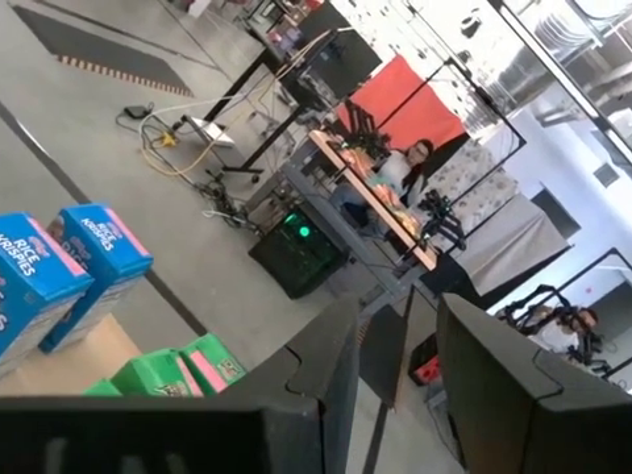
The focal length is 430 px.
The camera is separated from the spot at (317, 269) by 2.9 m.
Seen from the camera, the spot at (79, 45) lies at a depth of 3.2 m.
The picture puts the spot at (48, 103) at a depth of 2.5 m.
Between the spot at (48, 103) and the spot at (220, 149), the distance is 1.4 m.
